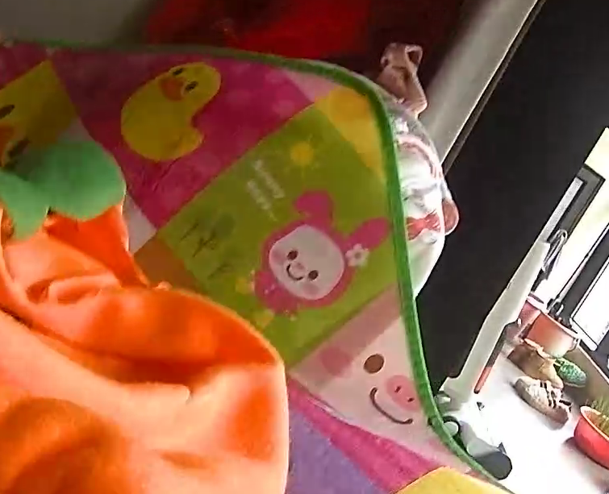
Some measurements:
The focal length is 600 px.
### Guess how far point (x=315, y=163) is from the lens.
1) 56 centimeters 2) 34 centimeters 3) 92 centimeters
1

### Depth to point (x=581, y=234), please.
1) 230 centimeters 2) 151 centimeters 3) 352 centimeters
3

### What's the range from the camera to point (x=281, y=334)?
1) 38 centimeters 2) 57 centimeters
2

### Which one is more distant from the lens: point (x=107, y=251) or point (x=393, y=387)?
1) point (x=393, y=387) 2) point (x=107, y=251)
1

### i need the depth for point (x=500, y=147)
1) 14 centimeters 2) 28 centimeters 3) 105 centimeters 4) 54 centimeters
3

